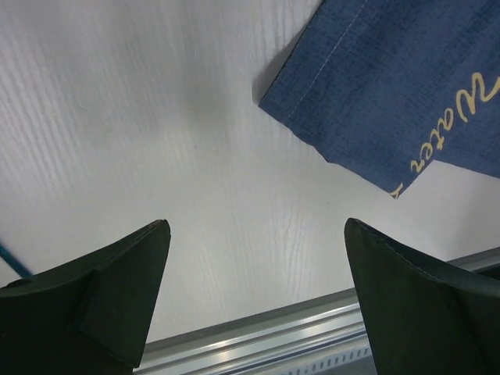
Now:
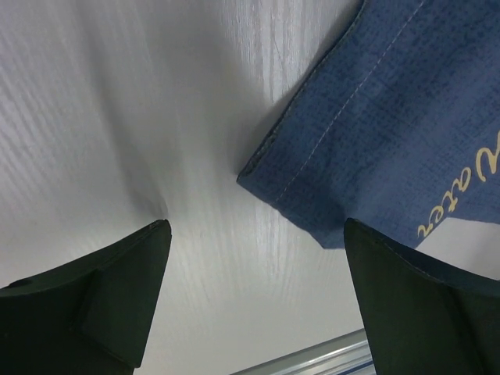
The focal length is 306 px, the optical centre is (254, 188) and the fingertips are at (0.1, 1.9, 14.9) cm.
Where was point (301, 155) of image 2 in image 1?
[306, 79]
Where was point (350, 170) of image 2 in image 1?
[345, 92]
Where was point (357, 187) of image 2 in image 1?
[351, 106]
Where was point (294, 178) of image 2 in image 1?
[302, 98]
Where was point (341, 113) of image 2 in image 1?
[336, 48]
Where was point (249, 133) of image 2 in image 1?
[268, 66]
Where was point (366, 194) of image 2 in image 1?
[358, 113]
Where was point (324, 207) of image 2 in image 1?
[326, 122]
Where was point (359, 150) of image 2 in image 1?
[351, 76]
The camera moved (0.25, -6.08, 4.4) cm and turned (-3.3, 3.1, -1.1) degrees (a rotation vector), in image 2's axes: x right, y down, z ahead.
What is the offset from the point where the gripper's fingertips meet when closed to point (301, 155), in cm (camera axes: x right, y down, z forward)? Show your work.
Same point in image 1: (306, 79)
Lens distortion: small
With the camera's turn undone = (306, 79) rotated by (3.3, -3.1, 1.1) degrees = (292, 61)
Parallax in y = 61 − 155 = -94 px
Pixels from centre = 61 − 188 = -127 px
Depth = (focal length × move down − pixels from centre × move ahead) / parallax = (306 × (-6.08) − (-127) × 4.4) / (-94) = (-1860.48 − (-558.8)) / (-94) = -1301.68 / (-94) = 13.8 cm
Right of the camera = (x − centre x) × depth / focal length = (301 − 254) × 13.8 / 306 = 2.1 cm
Down from the camera = (y − centre y) × depth / focal length = (155 − 188) × 13.8 / 306 = -1.5 cm
From the fingertips = (right, down, depth) − fingertips = (2.1, -1.5, 13.8) − (0.1, 1.9, 14.9) = (2.0, -3.4, -1.1) cm
If I closed now, would that point be between the fingertips? no
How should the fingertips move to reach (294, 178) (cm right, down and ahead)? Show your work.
Same point in image 1: (302, 98)
Lens distortion: small
With the camera's turn undone = (302, 98) rotated by (3.3, -3.1, 1.1) degrees = (288, 80)
Parallax in y = 80 − 178 = -98 px
Pixels from centre = 80 − 188 = -108 px
Depth = (focal length × move down − pixels from centre × move ahead) / parallax = (306 × (-6.08) − (-108) × 4.4) / (-98) = (-1860.48 − (-475.2)) / (-98) = -1385.28 / (-98) = 14.1 cm
Right of the camera = (x − centre x) × depth / focal length = (294 − 254) × 14.1 / 306 = 1.8 cm
Down from the camera = (y − centre y) × depth / focal length = (178 − 188) × 14.1 / 306 = -0.5 cm
From the fingertips = (right, down, depth) − fingertips = (1.8, -0.5, 14.1) − (0.1, 1.9, 14.9) = (1.7, -2.4, -0.8) cm
If I closed now, would that point be between the fingertips? no
